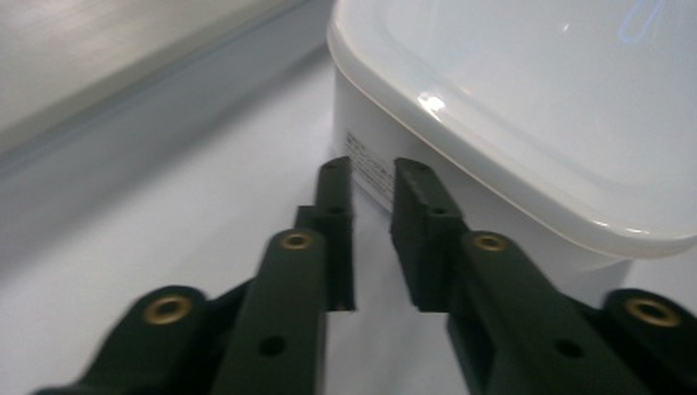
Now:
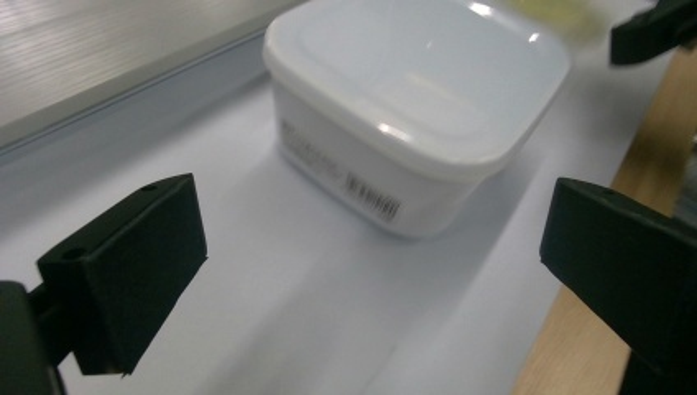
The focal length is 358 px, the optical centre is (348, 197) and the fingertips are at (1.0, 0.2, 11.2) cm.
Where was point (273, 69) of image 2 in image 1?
[343, 66]
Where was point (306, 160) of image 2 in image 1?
[378, 186]
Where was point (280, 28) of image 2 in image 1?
[352, 8]
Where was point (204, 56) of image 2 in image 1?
[240, 30]
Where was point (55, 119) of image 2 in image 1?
[56, 120]
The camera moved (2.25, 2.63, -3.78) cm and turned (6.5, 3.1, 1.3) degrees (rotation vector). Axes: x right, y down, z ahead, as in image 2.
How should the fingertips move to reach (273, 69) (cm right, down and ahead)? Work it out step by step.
Same point in image 1: (343, 66)
Lens distortion: small
Without the rotation = (343, 66) rotated by (-6.5, -3.1, -1.3) degrees = (322, 111)
Shift in x = 322 − 273 = 49 px
Pixels from centre = 322 − 348 = -26 px
Depth = (focal length × move right − pixels from centre × move ahead) ÷ shift = (358 × 2.25 − (-26) × (-3.78)) ÷ 49 = (805.5 − 98.28) ÷ 49 = 707.22 ÷ 49 = 14.4 cm
Right of the camera = (x − centre x) × depth ÷ focal length = (273 − 348) × 14.4 ÷ 358 = -3.0 cm
Down from the camera = (y − centre y) × depth ÷ focal length = (69 − 197) × 14.4 ÷ 358 = -5.1 cm
From the fingertips = (right, down, depth) − fingertips = (-3.0, -5.1, 14.4) − (1.0, 0.2, 11.2) = (-4.0, -5.3, 3.2) cm
Would the fingertips close on that exact spot? no
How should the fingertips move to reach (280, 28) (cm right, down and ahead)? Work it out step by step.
Same point in image 1: (352, 8)
Lens distortion: small
Without the rotation = (352, 8) rotated by (-6.5, -3.1, -1.3) degrees = (329, 57)
Shift in x = 329 − 280 = 49 px
Pixels from centre = 329 − 348 = -19 px
Depth = (focal length × move right − pixels from centre × move ahead) ÷ shift = (358 × 2.25 − (-19) × (-3.78)) ÷ 49 = (805.5 − 71.82) ÷ 49 = 733.68 ÷ 49 = 15.0 cm
Right of the camera = (x − centre x) × depth ÷ focal length = (280 − 348) × 15.0 ÷ 358 = -2.8 cm
Down from the camera = (y − centre y) × depth ÷ focal length = (28 − 197) × 15.0 ÷ 358 = -7.1 cm
From the fingertips = (right, down, depth) − fingertips = (-2.8, -7.1, 15.0) − (1.0, 0.2, 11.2) = (-3.8, -7.3, 3.8) cm
Would the fingertips close on that exact spot? no
